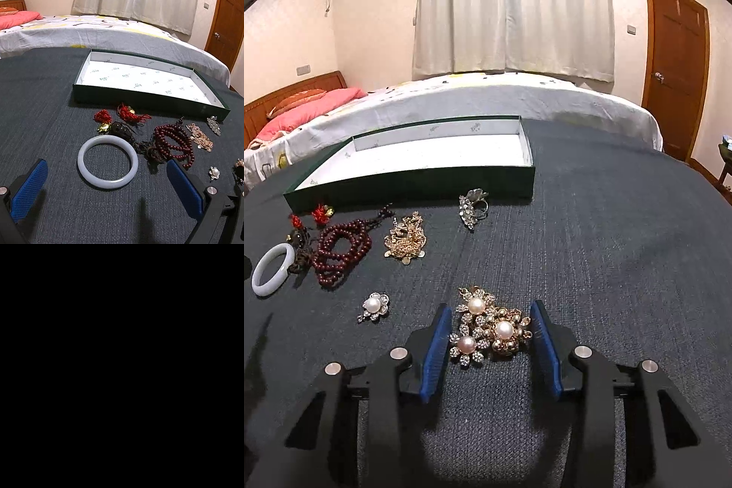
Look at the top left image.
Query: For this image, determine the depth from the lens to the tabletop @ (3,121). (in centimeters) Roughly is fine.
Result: 16 centimeters
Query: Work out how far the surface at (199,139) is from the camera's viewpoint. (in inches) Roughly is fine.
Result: 9 inches
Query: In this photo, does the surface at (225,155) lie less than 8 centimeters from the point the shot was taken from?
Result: nope
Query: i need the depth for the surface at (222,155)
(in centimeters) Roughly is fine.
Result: 20 centimeters
